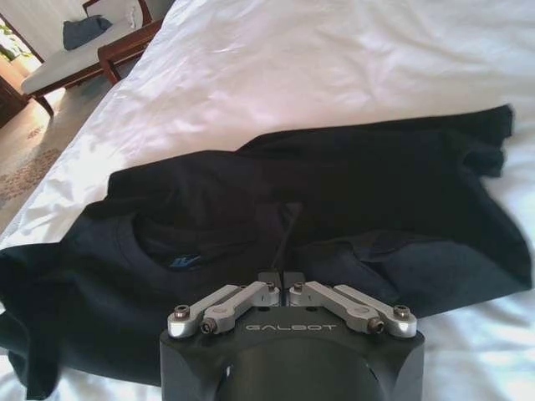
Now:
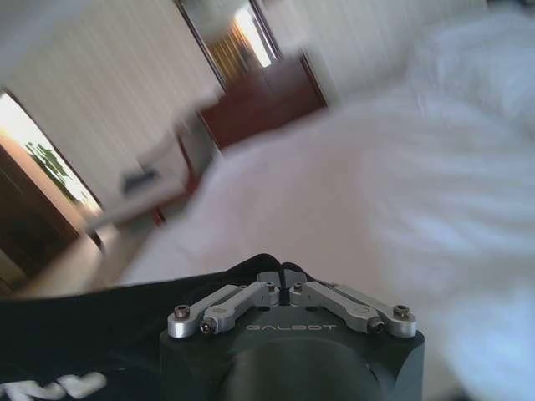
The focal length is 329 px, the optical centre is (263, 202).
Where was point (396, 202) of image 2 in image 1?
[431, 14]
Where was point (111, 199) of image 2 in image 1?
[53, 53]
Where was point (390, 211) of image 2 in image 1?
[422, 26]
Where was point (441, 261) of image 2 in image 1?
[504, 82]
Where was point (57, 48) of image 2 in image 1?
out of view
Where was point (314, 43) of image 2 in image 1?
out of view
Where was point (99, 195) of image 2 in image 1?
[39, 49]
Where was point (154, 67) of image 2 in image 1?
out of view
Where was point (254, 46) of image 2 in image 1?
out of view
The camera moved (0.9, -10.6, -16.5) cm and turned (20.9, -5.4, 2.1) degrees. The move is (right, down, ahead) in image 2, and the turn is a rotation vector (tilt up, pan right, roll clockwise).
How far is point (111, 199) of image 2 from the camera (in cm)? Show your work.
Match in image 1: (53, 53)
Lens distortion: small
With the camera's turn undone = (53, 53) rotated by (-20.9, 5.4, -2.1) degrees = (107, 192)
Parallax in y = 192 − 199 = -7 px, too small to triangulate
Estimated depth ≈ 434.3 cm
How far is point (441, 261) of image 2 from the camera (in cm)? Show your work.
Match in image 1: (504, 82)
Lens distortion: small
With the camera's turn undone = (504, 82) rotated by (-20.9, 5.4, -2.1) degrees = (534, 194)
Parallax in x = 534 − 441 = 93 px
Pixels from centre = 534 − 263 = 271 px
Depth = (focal length × move right − pixels from centre × move ahead) / parallax = (329 × 0.9 − 271 × (-16.5)) / 93 = (296.1 − (-4471.5)) / 93 = 4767.6 / 93 = 51.3 cm
